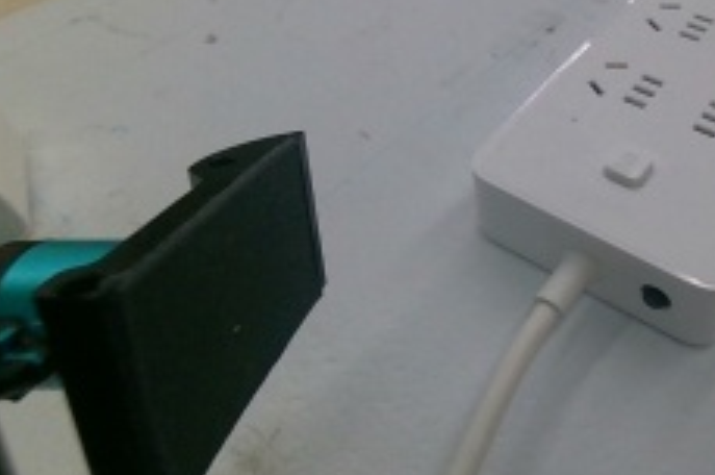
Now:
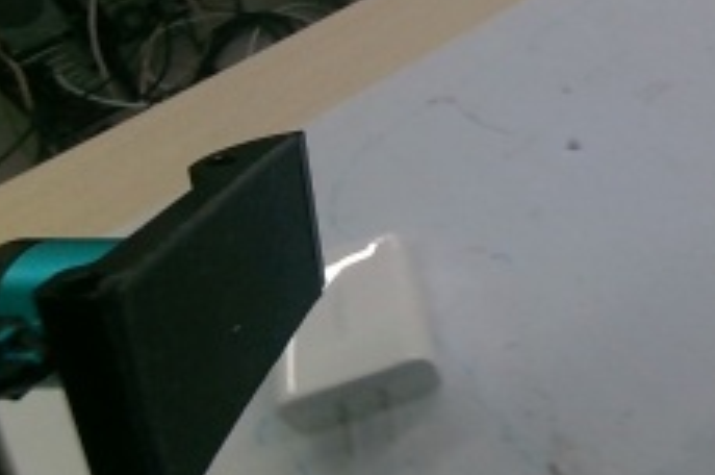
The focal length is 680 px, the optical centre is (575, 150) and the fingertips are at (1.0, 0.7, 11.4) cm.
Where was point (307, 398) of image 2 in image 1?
out of view
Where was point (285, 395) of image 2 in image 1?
out of view
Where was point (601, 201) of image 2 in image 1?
[228, 76]
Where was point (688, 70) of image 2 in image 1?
out of view
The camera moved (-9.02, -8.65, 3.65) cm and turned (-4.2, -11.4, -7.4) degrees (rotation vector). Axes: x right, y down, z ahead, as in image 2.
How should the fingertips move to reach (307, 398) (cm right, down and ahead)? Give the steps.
In image 1: out of view, so can't triangulate
Estimated depth ≈ 19.6 cm
Right of the camera = (x - centre x) · depth / focal length = (307 - 575) · 19.6 / 680 = -7.7 cm
Down from the camera = (y - centre y) · depth / focal length = (398 - 150) · 19.6 / 680 = 7.1 cm
Offset = (right, down, depth) - fingertips = (-7.7, 7.1, 19.6) - (1.0, 0.7, 11.4) = (-8.7, 6.4, 8.2) cm
Between the fingers? no
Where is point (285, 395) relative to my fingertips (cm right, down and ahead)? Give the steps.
In image 1: out of view, so can't triangulate
Estimated depth ≈ 19.6 cm
Right of the camera = (x - centre x) · depth / focal length = (285 - 575) · 19.6 / 680 = -8.4 cm
Down from the camera = (y - centre y) · depth / focal length = (395 - 150) · 19.6 / 680 = 7.1 cm
Offset = (right, down, depth) - fingertips = (-8.4, 7.1, 19.6) - (1.0, 0.7, 11.4) = (-9.4, 6.4, 8.2) cm
Between the fingers? no
